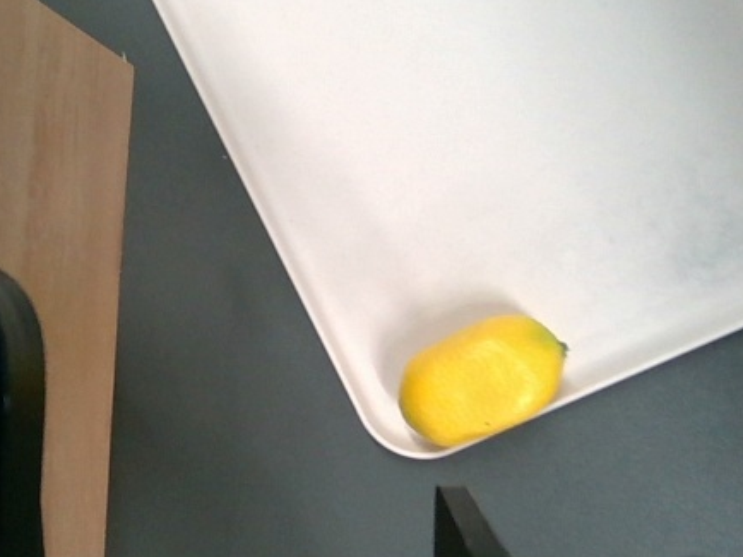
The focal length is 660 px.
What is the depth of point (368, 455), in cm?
37.0
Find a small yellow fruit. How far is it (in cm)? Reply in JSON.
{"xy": [481, 381], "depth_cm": 30.9}
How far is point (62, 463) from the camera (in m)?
0.20
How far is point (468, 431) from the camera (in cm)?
31.2
